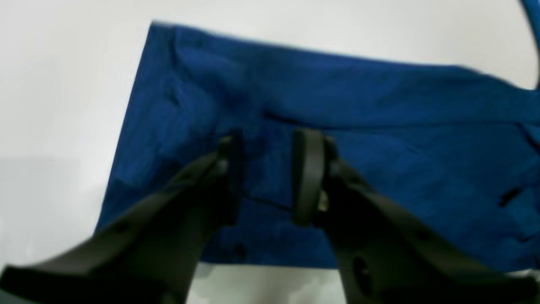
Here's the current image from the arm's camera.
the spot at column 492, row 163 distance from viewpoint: 25 cm
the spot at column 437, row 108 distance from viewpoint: 23 cm
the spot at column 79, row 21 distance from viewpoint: 13 cm
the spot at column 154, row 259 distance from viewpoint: 6 cm
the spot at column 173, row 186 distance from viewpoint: 8 cm
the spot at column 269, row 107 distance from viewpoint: 17 cm
